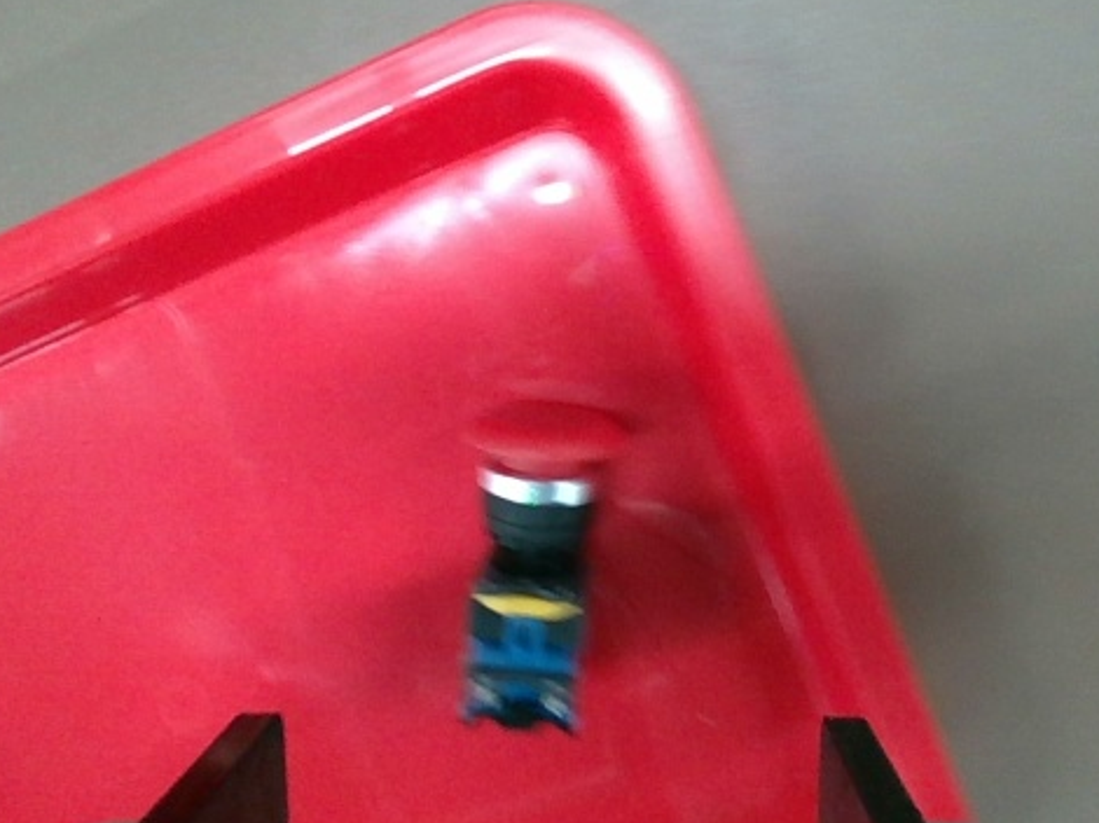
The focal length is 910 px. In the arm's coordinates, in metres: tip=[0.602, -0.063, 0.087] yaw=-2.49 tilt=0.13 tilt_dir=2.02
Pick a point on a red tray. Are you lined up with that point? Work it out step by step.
Red tray: at (167, 466)
Spot straight below the gripper: (577, 593)
Offset right in the image ~ -0.116 m
Offset up in the image ~ 0.024 m
Image right, in the arm's axes = (cos(yaw), sin(yaw)) = (cos(-2.49), sin(-2.49)) = (-0.795, -0.606)
Image up, in the arm's axes = (-sin(yaw), cos(yaw)) = (0.606, -0.795)
Move = offset right * image right + offset up * image up = -0.116 * (-0.795, -0.606) + 0.024 * (0.606, -0.795) = (0.107, 0.051) m
Goal = tip + move = (0.602, -0.063) + (0.107, 0.051) = (0.709, -0.012) m
Distance to move = sqrt(0.107**2 + 0.051**2) = 0.119 m
Lined up (within 0.02 m)? 0.119 >= 0.02, so no
